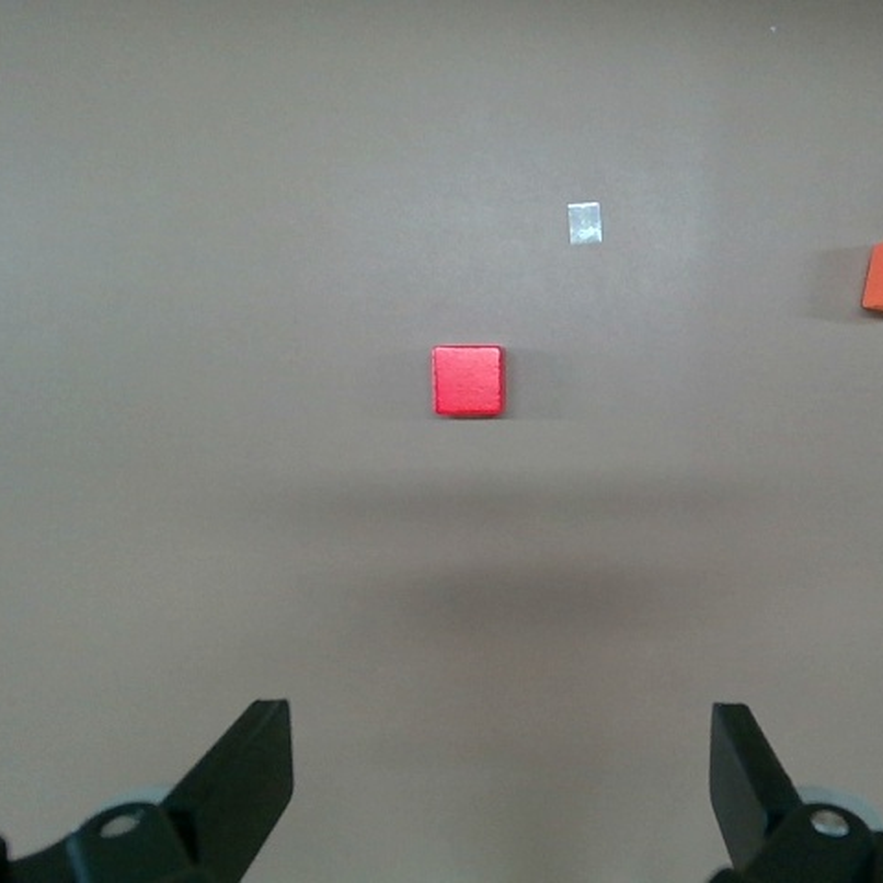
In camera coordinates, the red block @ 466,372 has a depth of 509 mm.
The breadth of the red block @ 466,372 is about 50 mm.
